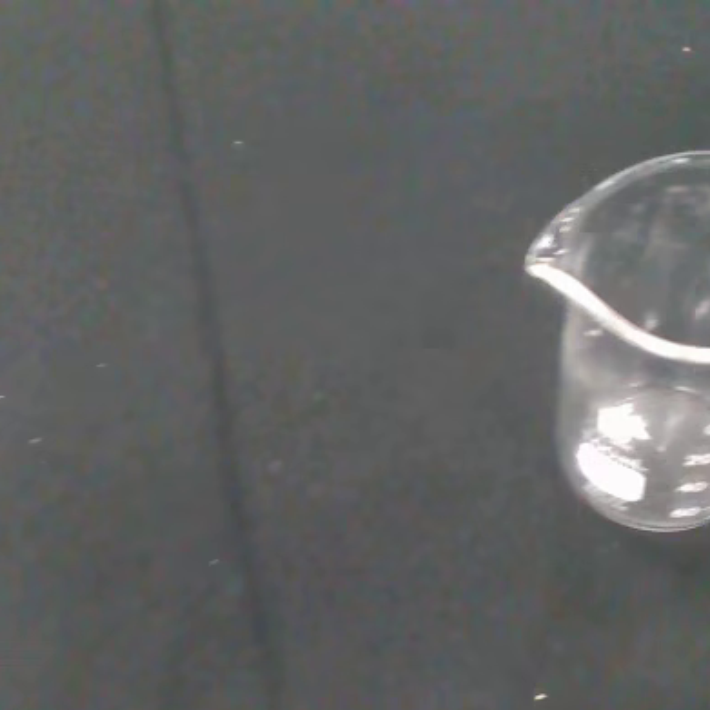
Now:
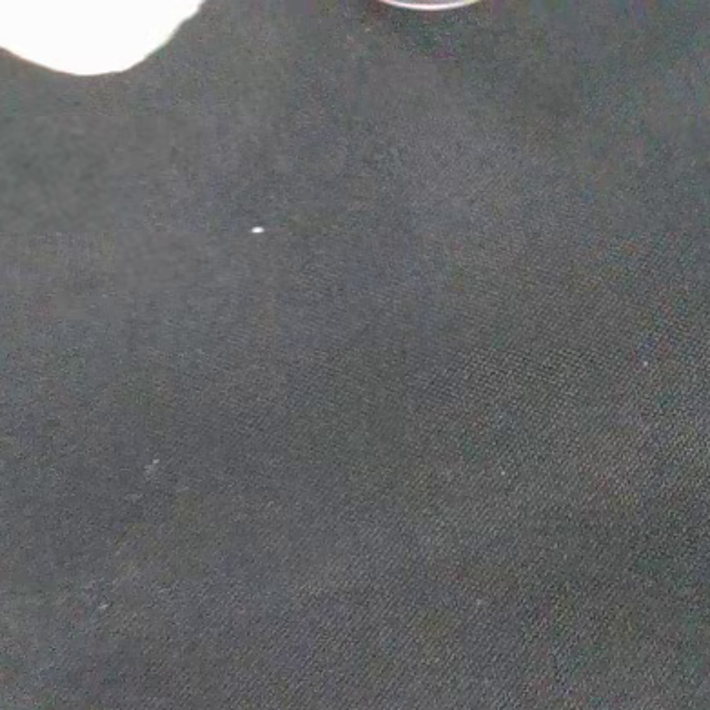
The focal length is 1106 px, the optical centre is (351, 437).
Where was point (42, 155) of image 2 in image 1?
[377, 633]
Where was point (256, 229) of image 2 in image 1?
[541, 695]
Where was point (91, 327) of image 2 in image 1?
out of view
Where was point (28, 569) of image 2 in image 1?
out of view
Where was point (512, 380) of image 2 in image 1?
out of view
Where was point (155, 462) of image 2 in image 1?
out of view
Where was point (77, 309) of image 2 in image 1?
out of view
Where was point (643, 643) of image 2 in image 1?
out of view
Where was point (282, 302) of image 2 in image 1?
out of view
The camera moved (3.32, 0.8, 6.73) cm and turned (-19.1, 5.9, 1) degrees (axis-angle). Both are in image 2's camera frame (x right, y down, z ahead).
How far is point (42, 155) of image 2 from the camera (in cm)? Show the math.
In image 1: (377, 633)
Lens distortion: small
With the camera's turn undone = (377, 633) rotated by (19.1, -5.9, -1) degrees = (262, 261)
Disparity in x = 262 - 42 = 220 px
Pixels from centre = 262 - 351 = -89 px
Depth = (focal length · move right - pixels from centre · move ahead) / disparity = (1106 · 3.32 - (-89) · 6.73) / 220 = (3671.92 - (-598.97)) / 220 = 4270.89 / 220 = 19.4 cm
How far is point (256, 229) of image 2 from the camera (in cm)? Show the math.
In image 1: (541, 695)
Lens distortion: small
With the camera's turn undone = (541, 695) rotated by (19.1, -5.9, -1) degrees = (423, 318)
Disparity in x = 423 - 256 = 167 px
Pixels from centre = 423 - 351 = 72 px
Depth = (focal length · move right - pixels from centre · move ahead) / disparity = (1106 · 3.32 - 72 · 6.73) / 167 = (3671.92 - 484.56) / 167 = 3187.36 / 167 = 19.1 cm
